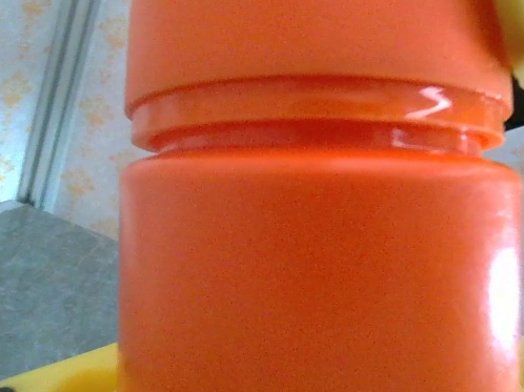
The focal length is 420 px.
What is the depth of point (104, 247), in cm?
58.7
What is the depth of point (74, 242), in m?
0.572
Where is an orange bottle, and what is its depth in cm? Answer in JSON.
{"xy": [319, 236], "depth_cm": 4.7}
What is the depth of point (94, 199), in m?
0.673
